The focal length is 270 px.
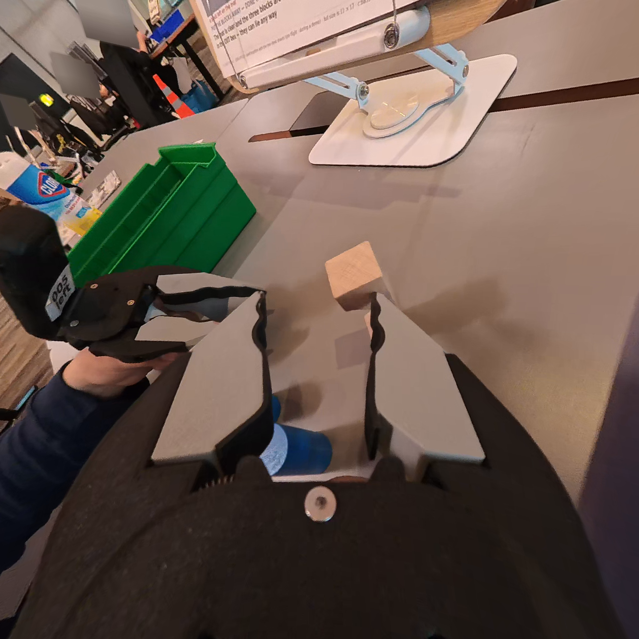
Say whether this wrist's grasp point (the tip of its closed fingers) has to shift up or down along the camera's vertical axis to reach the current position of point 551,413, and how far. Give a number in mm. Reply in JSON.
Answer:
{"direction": "down", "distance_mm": 69}

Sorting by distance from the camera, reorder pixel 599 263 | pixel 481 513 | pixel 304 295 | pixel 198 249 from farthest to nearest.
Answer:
pixel 198 249, pixel 304 295, pixel 599 263, pixel 481 513

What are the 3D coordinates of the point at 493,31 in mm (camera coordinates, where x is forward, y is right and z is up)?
(339, 220, 364)

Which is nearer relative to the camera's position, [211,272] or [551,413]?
[551,413]

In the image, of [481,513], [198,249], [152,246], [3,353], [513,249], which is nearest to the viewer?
[481,513]

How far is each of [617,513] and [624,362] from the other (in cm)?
7.7

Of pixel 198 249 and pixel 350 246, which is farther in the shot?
pixel 198 249

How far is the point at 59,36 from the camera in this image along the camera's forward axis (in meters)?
4.57

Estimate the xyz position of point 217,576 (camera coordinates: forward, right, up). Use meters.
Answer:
(0.041, -0.016, -0.040)

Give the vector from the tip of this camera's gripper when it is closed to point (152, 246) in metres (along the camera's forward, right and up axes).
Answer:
(0.170, -0.201, 0.074)

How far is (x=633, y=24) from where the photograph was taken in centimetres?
24.5

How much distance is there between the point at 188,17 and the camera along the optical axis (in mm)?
3221

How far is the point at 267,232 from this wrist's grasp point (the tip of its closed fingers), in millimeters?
260

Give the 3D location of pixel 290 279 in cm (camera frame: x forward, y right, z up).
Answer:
(31.2, -3.4, 4.7)

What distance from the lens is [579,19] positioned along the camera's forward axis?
0.28m

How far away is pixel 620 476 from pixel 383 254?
0.21m

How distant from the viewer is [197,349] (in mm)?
93

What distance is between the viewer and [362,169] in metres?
0.34

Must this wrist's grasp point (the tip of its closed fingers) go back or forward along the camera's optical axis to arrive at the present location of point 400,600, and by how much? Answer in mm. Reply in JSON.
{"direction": "back", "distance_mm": 113}

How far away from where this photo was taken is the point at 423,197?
0.896ft

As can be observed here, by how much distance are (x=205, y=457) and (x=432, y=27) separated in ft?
0.90

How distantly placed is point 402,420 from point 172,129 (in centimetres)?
124.8

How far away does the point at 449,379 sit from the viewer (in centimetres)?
8.2

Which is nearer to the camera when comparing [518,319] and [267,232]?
[518,319]

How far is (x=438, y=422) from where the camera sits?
0.227 feet

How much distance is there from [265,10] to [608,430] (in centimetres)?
40.6

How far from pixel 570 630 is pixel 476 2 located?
267 millimetres
